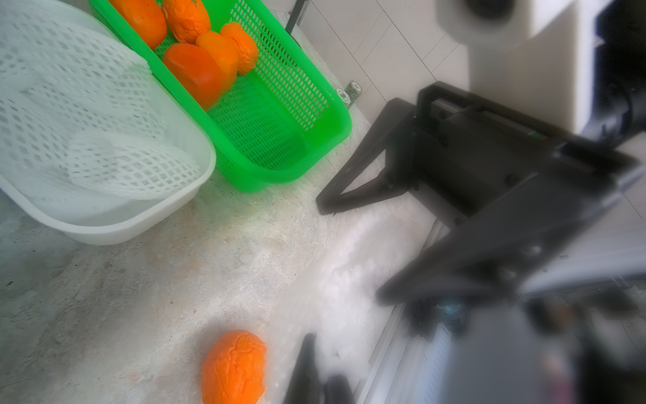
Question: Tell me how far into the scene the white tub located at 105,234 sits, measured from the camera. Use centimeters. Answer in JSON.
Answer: {"result_cm": 18.3}

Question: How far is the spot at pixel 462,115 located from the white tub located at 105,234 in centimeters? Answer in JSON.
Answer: {"result_cm": 26.4}

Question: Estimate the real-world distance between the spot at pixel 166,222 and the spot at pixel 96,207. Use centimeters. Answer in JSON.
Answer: {"result_cm": 6.3}

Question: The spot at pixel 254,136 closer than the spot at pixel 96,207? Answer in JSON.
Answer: {"result": false}

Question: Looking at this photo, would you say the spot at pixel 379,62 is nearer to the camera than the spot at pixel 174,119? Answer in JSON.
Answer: {"result": false}

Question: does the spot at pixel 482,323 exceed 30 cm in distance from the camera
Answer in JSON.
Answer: {"result": true}

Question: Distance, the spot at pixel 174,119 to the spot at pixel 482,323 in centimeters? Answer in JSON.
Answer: {"result_cm": 70.3}

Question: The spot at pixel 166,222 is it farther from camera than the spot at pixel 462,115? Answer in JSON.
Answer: {"result": true}

